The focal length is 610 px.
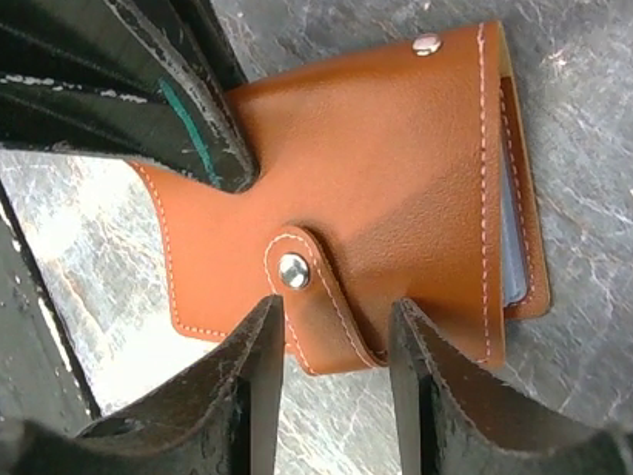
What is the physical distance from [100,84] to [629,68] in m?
0.116

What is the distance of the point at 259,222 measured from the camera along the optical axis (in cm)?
16.6

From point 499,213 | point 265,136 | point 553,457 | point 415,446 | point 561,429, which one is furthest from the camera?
point 265,136

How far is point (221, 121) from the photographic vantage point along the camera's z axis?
144 millimetres

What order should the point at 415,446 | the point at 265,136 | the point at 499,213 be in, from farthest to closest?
the point at 265,136 → the point at 499,213 → the point at 415,446

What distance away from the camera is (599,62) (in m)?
0.134

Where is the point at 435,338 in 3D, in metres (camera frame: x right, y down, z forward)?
(0.022, 0.019, 0.113)

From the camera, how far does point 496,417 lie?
0.251ft

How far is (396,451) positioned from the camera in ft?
0.552

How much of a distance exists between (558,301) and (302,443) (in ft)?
0.293

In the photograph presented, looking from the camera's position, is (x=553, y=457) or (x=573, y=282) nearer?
(x=553, y=457)

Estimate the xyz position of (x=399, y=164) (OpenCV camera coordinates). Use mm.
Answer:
(20, -17, 141)

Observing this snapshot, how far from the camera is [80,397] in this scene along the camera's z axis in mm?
238

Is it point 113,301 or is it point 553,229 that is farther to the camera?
point 113,301

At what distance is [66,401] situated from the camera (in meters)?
0.243

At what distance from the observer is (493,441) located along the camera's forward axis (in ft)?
0.205

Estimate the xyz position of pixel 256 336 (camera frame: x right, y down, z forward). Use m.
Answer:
(-0.011, 0.019, 0.115)

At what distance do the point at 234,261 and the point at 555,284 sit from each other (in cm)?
8.6

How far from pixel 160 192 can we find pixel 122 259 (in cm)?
4.8

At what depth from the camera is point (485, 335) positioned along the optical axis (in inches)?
5.52

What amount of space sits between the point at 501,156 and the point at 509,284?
0.099ft

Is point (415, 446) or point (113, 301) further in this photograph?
point (113, 301)

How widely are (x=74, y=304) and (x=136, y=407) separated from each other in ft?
0.545
